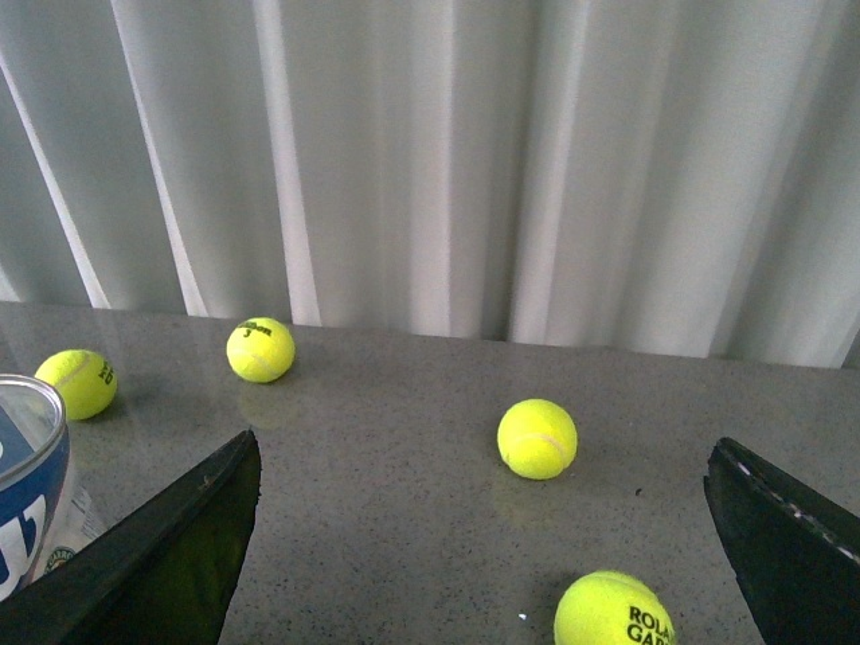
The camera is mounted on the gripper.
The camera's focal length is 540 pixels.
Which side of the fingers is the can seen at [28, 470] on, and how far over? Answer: left 166 millimeters
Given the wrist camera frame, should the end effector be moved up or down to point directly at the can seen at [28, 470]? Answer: down
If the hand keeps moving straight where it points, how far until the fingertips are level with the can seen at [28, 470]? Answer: 76 millimeters
